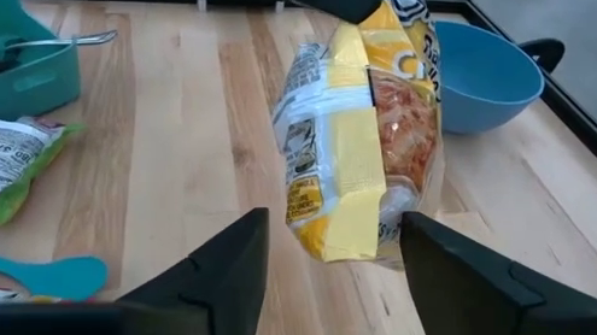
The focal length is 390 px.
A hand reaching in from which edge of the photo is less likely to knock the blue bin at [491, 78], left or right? left
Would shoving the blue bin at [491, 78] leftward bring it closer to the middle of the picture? yes
